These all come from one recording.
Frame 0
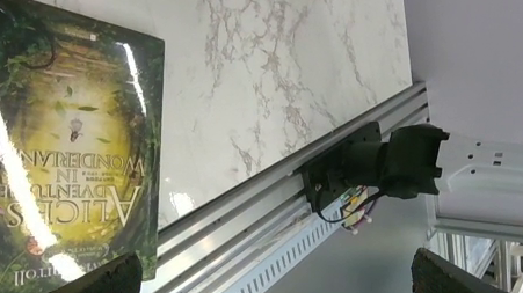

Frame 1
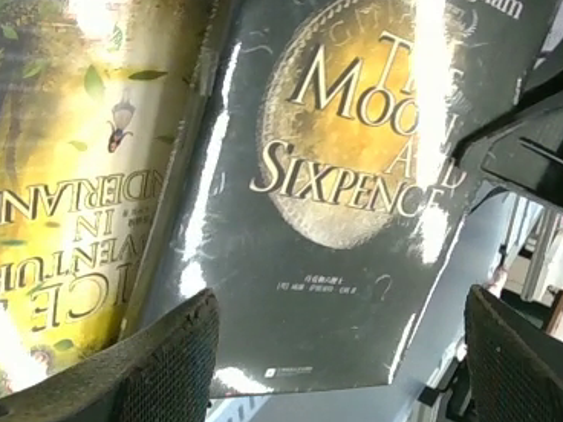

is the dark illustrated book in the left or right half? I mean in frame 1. right
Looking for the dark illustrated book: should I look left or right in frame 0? left
